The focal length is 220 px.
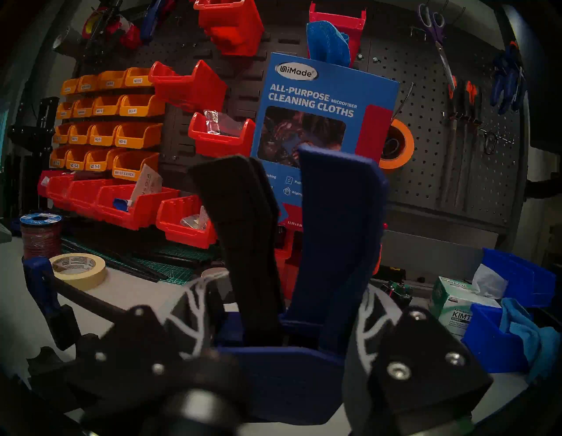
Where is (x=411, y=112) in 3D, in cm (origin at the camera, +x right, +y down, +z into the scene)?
(30.8, -23.7, 44.6)

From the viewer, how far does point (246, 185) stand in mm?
76

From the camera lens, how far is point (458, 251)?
0.44m

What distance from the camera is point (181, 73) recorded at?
1.669 ft

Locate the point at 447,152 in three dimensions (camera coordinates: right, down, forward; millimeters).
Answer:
(391, -145, 436)

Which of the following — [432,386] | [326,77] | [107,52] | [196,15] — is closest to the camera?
[432,386]

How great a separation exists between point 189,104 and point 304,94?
0.27m

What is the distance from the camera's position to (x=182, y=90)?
14.42 inches

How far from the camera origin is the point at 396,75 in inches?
17.30

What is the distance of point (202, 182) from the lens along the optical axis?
0.257ft

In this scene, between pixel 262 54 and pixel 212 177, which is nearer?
pixel 212 177

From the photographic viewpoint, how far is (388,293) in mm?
400

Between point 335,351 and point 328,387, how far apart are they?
0.02 m

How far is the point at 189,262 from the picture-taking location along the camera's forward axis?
0.47 m

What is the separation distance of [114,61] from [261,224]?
0.83 m

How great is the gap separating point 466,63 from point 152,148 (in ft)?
2.78

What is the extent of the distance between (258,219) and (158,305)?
1.090 feet

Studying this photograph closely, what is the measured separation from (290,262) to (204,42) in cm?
58.5

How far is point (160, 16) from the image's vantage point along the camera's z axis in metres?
0.40

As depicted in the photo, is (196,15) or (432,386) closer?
(432,386)

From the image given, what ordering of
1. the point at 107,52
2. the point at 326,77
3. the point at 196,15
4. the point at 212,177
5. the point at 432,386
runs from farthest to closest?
the point at 196,15 → the point at 107,52 → the point at 326,77 → the point at 212,177 → the point at 432,386

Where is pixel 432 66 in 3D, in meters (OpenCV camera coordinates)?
(0.372, -0.357, 0.421)
